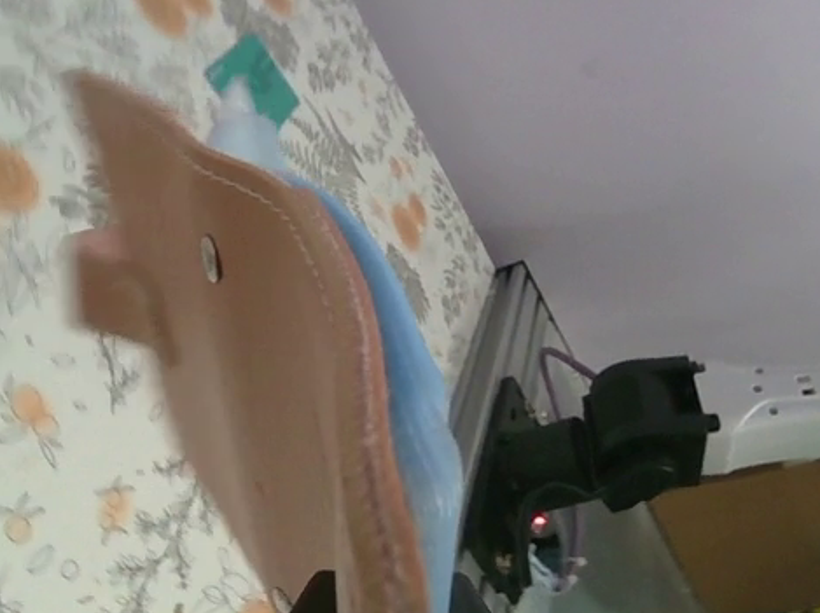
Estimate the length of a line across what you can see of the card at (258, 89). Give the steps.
Real size: about 5.3 cm
Edge pixels: (226, 53), (286, 119)
Apparent size = sqrt((286 - 226)^2 + (119 - 53)^2) = 89 px
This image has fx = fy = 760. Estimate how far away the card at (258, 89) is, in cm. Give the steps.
Distance from the camera = focal length * real size / apparent size = 760 * 5.3 / 89 = 45.3 cm
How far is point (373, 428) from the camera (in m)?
0.073
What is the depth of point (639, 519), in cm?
87.1
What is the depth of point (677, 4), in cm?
66.7
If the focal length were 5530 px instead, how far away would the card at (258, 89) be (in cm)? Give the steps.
Distance from the camera = focal length * real size / apparent size = 5530 * 5.3 / 89 = 329.3 cm
